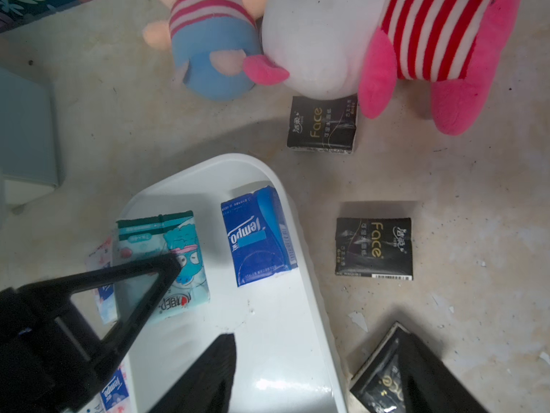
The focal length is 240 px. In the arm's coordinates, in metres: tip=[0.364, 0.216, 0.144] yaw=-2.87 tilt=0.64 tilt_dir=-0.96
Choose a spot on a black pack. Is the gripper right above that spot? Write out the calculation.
Black pack: pixel (379, 388)
Where the gripper would land: (341, 290)
Offset right in the picture ≈ 0.030 m
Offset up in the picture ≈ -0.063 m
Picture right, in the arm's axes = (cos(yaw), sin(yaw)) = (cos(-2.87), sin(-2.87)) = (-0.963, -0.268)
Picture up, in the arm's axes = (-sin(yaw), cos(yaw)) = (0.268, -0.963)
Move = offset right × picture right + offset up × picture up = 0.030 × (-0.963, -0.268) + (-0.063) × (0.268, -0.963) = (-0.046, 0.053) m
Goal = tip + move = (0.364, 0.216) + (-0.046, 0.053) = (0.318, 0.269) m
Distance to move = √((-0.046)² + 0.053²) = 0.070 m
Lined up (within 0.02 m)? 0.070 ≥ 0.02, so no
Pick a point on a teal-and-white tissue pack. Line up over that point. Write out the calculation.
Teal-and-white tissue pack: pixel (159, 241)
Where the gripper would land: (341, 290)
Offset right in the picture ≈ -0.127 m
Offset up in the picture ≈ 0.040 m
Picture right, in the arm's axes = (cos(yaw), sin(yaw)) = (cos(-2.87), sin(-2.87)) = (-0.963, -0.268)
Picture up, in the arm's axes = (-sin(yaw), cos(yaw)) = (0.268, -0.963)
Move = offset right × picture right + offset up × picture up = -0.127 × (-0.963, -0.268) + 0.040 × (0.268, -0.963) = (0.133, -0.004) m
Goal = tip + move = (0.364, 0.216) + (0.133, -0.004) = (0.497, 0.212) m
Distance to move = √(0.133² + (-0.004)²) = 0.133 m
Lined up already (within 0.02 m)? 0.133 ≥ 0.02, so no
